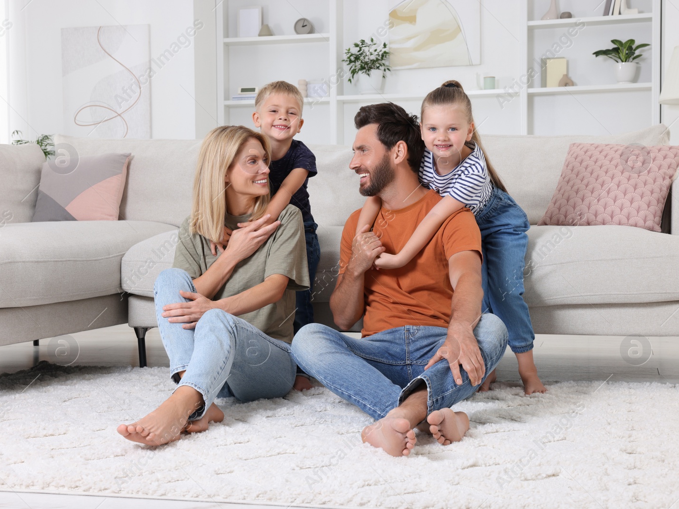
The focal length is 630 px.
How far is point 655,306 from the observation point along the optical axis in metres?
1.71

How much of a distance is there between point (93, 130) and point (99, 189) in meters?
2.24

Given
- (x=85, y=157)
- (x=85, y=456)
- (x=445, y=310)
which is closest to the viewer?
(x=85, y=456)

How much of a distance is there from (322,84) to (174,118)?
1.07 m

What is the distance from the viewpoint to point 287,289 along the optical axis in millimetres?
1601

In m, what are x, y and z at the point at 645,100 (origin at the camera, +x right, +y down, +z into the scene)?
(2.02, -1.02, 4.17)

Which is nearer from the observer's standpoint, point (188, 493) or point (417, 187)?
point (188, 493)

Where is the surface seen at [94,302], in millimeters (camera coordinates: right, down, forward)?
(-737, 145, 1923)

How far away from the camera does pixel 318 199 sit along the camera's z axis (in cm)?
243

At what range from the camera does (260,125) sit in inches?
73.5

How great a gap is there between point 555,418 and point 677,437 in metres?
0.24

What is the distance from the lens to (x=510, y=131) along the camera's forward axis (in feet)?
14.6

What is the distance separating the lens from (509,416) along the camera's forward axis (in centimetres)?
141

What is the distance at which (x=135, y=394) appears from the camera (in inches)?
66.4

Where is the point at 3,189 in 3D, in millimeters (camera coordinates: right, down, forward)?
(-1294, -250, 2463)

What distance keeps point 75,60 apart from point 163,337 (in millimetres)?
3781

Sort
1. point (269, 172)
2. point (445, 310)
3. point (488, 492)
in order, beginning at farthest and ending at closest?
point (269, 172)
point (445, 310)
point (488, 492)

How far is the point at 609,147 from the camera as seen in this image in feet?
7.24

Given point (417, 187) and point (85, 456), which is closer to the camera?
point (85, 456)

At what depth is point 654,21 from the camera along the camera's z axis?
3.94 m

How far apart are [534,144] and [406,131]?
1.00 metres

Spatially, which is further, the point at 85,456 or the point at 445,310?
the point at 445,310

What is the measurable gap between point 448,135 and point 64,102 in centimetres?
382
